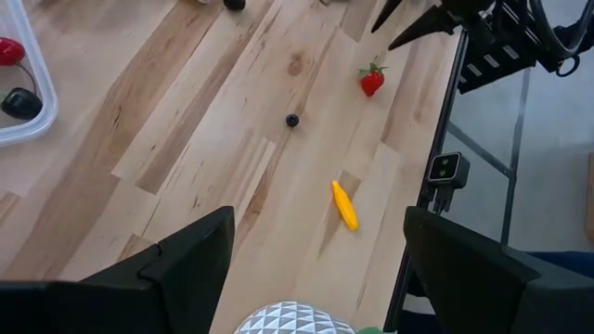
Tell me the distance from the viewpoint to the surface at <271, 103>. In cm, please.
Somewhere near 37.3 cm.
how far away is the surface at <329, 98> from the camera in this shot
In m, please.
I'd estimate 0.415 m.
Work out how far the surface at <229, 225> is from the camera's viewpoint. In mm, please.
The depth is 97 mm.
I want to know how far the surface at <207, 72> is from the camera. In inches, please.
13.5 in, roughly.
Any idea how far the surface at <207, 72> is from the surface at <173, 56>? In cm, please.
3.9 cm
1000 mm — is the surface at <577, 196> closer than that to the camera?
No.
